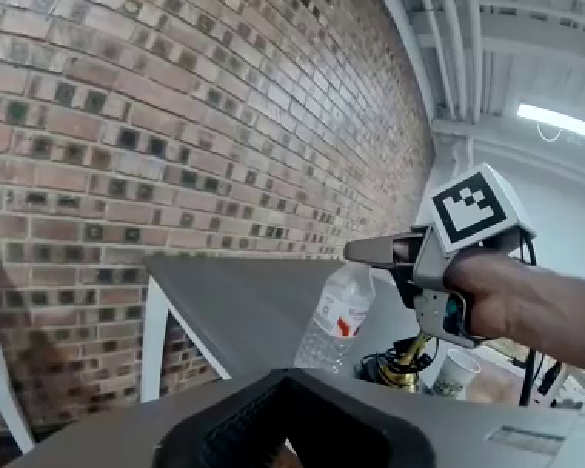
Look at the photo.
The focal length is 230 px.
the point at 350,287 compared to the paper cup seen at 454,374, nearer	the point at 350,287
direct distance the paper cup seen at 454,374–the point at 313,182	90.0 cm
farther item, the point at 208,187 vs the point at 425,294	the point at 208,187
the point at 319,145 camera range	101.1 cm
the point at 313,182 vs the point at 421,108 nearer camera	the point at 313,182
